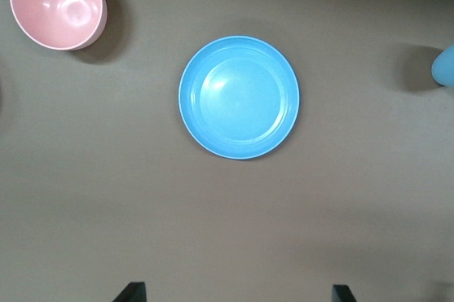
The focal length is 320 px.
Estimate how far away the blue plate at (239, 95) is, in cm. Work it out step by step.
Physical span ≈ 20.0 cm
Opposite edges: (195, 54), (282, 140)
Apparent span = sqrt((282 - 195)^2 + (140 - 54)^2) = 122 px
Distance from the camera = focal length * physical span / apparent span = 320 * 20.0 / 122 = 52.5 cm
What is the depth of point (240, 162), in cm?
55.9
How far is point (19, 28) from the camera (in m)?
0.522
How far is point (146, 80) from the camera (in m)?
0.536
